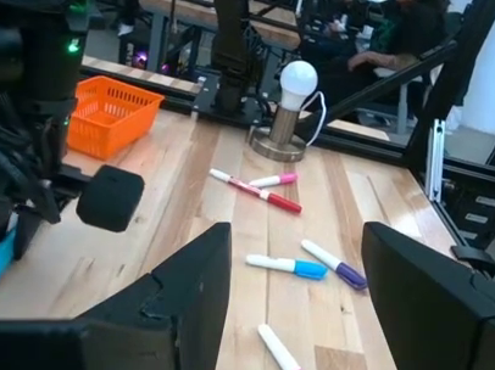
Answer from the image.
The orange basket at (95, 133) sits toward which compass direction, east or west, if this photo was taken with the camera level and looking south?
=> East
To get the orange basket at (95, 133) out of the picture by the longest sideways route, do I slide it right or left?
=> Right
